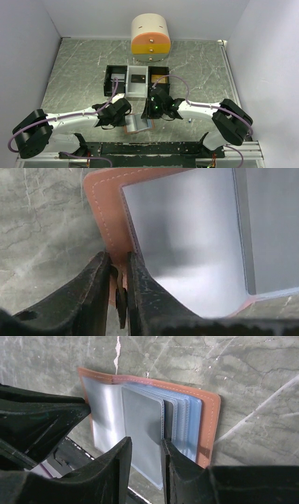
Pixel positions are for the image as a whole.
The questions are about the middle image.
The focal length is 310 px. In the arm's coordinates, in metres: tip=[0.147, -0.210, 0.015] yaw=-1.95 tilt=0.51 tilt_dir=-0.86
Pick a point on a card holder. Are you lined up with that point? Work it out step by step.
Card holder: pixel (179, 212)
Spot straight below the gripper: (129, 252)
Gap right in the image ≈ 0.022 m
Gap up in the image ≈ 0.024 m
Image right, in the arm's axes = (cos(yaw), sin(yaw)) = (cos(-1.95), sin(-1.95)) = (-0.370, -0.929)
Image up, in the arm's axes = (-sin(yaw), cos(yaw)) = (0.929, -0.370)
Move = gap right × image right + gap up × image up = 0.022 × (-0.370, -0.929) + 0.024 × (0.929, -0.370) = (0.014, -0.029) m
Goal = tip + move = (0.147, -0.210) + (0.014, -0.029) = (0.161, -0.239) m
Distance to move = √(0.014² + (-0.029)²) = 0.032 m
Lined up (within 0.02 m)? 0.032 ≥ 0.02, so no
